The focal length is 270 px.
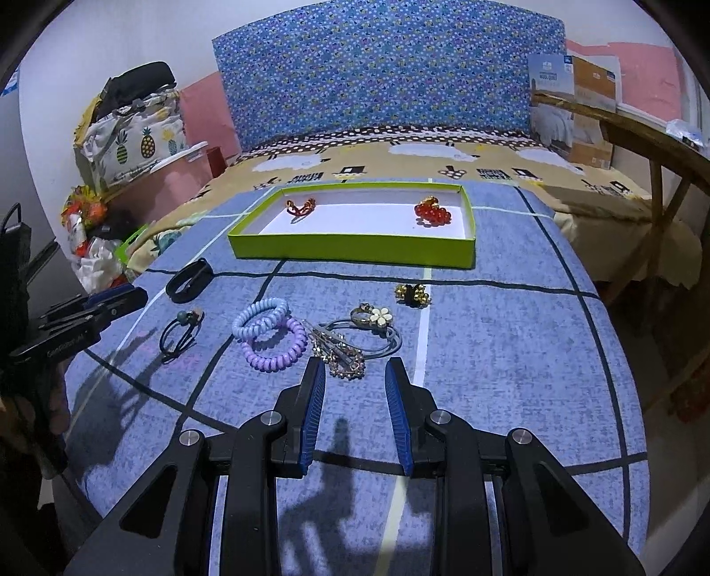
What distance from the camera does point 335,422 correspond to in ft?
0.51

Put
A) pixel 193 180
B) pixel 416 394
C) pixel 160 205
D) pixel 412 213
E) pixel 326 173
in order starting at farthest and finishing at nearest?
pixel 193 180
pixel 160 205
pixel 326 173
pixel 412 213
pixel 416 394

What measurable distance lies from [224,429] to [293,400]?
0.11 m

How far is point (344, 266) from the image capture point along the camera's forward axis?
27.2 cm

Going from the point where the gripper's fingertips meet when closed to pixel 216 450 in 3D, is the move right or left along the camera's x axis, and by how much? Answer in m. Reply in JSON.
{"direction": "left", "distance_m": 0.042}

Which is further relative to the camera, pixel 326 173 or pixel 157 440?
pixel 326 173

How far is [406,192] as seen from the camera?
0.36 m

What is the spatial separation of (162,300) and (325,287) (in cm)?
21.1

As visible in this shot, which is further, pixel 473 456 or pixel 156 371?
pixel 156 371

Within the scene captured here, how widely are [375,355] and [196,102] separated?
1.84 meters

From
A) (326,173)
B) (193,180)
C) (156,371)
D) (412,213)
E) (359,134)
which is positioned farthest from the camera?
(359,134)

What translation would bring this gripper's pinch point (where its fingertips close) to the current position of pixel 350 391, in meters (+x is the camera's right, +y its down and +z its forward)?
(-0.003, 0.025, 0.042)

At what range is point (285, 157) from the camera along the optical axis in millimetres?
1045

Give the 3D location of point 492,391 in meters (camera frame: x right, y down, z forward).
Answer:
(0.090, 0.061, 0.153)

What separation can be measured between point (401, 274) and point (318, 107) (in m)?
1.39

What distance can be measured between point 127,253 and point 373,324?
1054mm

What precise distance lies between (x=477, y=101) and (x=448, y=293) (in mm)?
1409

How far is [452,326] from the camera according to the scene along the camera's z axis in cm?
20.0

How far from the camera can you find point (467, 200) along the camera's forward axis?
0.30 metres

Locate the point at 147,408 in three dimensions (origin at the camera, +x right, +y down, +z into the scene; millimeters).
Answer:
(-170, 91, 164)

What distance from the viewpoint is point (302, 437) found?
0.07 m

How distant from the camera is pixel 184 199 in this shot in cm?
96.4

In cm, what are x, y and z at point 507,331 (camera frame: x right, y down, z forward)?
(11.9, 2.6, 18.5)

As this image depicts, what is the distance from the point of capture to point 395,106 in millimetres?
1146

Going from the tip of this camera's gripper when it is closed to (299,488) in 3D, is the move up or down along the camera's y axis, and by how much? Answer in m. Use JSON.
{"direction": "down", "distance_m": 0.071}

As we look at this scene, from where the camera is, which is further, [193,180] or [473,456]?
[193,180]

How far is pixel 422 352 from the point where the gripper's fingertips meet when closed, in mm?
74
